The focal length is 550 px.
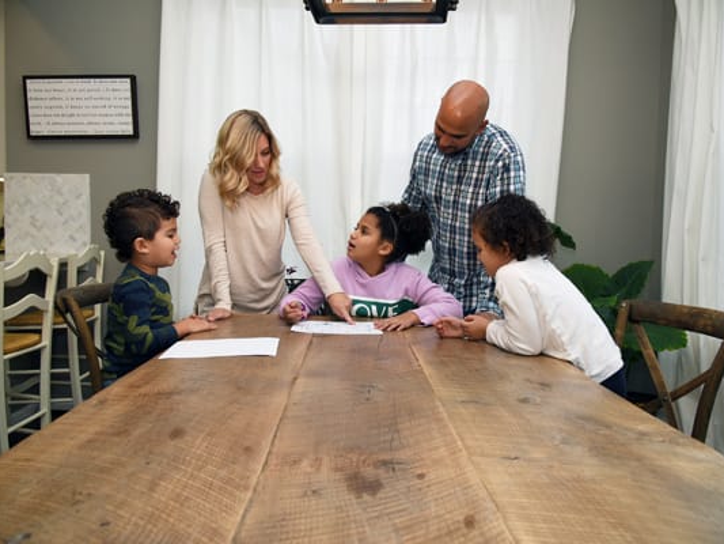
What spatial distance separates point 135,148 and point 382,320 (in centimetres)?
214

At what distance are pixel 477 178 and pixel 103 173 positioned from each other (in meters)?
2.28

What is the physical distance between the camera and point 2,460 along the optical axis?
63 centimetres

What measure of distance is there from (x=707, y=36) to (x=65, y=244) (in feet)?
11.3

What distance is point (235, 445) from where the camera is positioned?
693mm

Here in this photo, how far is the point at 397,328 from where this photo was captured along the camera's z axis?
1556mm

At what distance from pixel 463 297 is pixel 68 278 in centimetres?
192

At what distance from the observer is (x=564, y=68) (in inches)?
113

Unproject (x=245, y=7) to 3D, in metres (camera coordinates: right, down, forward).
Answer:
(-0.62, -1.40, 2.91)

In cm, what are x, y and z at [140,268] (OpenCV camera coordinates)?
(-64, -1, 159)

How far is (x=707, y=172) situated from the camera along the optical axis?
2375 mm

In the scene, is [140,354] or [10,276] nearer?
[140,354]

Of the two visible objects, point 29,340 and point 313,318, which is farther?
point 29,340

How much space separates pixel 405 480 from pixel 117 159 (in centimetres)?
305

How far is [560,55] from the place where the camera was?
287 centimetres

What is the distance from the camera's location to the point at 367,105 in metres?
2.91

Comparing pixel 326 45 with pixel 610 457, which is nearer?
pixel 610 457

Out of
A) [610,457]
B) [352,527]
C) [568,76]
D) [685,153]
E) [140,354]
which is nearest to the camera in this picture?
[352,527]

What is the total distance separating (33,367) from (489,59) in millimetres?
3146

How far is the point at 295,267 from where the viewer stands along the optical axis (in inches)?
117

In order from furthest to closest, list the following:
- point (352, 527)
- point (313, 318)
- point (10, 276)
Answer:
point (10, 276) → point (313, 318) → point (352, 527)

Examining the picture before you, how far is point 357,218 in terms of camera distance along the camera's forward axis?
2937 millimetres

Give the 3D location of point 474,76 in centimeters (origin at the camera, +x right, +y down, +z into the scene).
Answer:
(59, -102, 288)
